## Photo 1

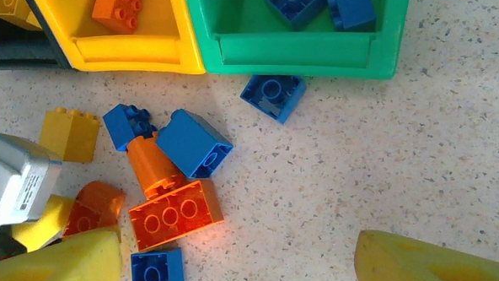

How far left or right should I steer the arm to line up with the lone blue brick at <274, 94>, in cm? 2.6 cm right
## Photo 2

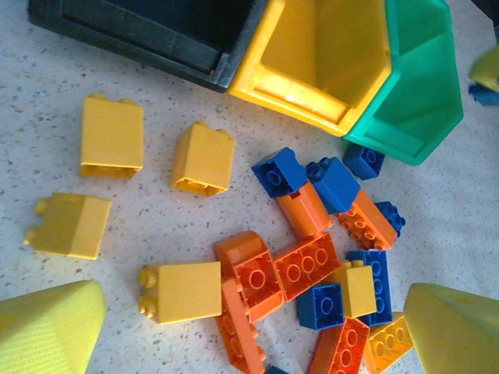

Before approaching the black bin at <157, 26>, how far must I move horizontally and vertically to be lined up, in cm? 6.1 cm left, 7.6 cm up
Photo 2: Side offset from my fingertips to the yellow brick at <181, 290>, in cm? 4.1 cm left
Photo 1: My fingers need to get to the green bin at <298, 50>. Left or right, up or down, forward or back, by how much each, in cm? 3.8 cm right, 2.5 cm up, 13.0 cm forward
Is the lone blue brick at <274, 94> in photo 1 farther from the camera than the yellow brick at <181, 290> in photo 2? yes
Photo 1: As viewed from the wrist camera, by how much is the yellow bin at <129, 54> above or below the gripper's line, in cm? 1.1 cm up
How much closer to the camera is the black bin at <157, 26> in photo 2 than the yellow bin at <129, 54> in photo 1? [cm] 6.0 cm
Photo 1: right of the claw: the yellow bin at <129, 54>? no
